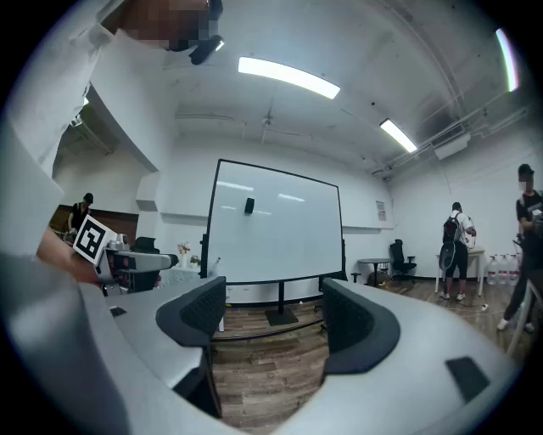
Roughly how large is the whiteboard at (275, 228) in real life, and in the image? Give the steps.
Actual span: about 89.7 cm
Endpoints: (269, 282), (283, 172)
Span in pixels = sqrt((283 - 269)^2 + (282 - 172)^2) = 111 px
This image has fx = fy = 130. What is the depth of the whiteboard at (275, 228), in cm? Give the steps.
Distance = focal length * actual span / span in pixels = 130 * 89.7 / 111 = 105.1 cm
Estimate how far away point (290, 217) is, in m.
1.034
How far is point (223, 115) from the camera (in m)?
1.922
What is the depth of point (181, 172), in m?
1.970
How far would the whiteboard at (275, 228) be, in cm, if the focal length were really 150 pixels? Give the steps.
Distance = focal length * actual span / span in pixels = 150 * 89.7 / 111 = 121.2 cm
